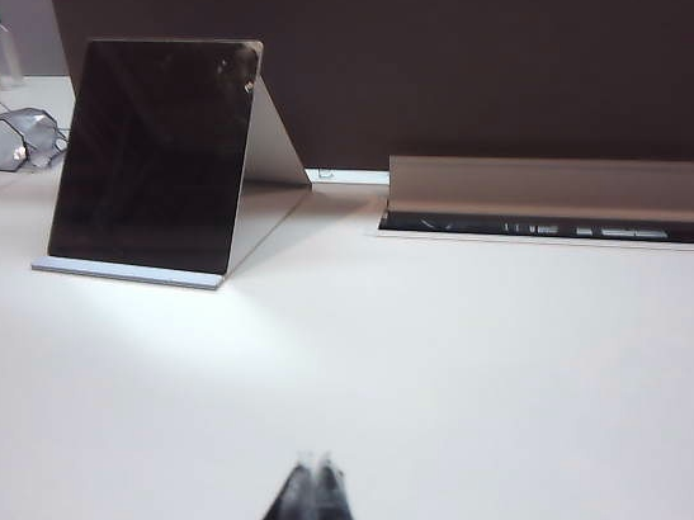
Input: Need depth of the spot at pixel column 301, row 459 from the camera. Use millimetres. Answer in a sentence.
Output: Seen from the camera, the spot at pixel column 301, row 459 lies at a depth of 341 millimetres.
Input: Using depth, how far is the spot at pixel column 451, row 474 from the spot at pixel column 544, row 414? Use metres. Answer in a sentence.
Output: The distance separating the spot at pixel column 451, row 474 and the spot at pixel column 544, row 414 is roughly 0.080 metres.
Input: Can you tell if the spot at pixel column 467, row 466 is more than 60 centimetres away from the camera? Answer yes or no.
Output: No
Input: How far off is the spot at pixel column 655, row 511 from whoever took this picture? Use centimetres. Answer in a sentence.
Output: The z-distance from the camera to the spot at pixel column 655, row 511 is 29.2 centimetres.
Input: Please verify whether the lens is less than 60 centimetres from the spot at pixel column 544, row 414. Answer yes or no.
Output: Yes
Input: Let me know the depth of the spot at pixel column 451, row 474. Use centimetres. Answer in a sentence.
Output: The camera is separated from the spot at pixel column 451, row 474 by 32.3 centimetres.
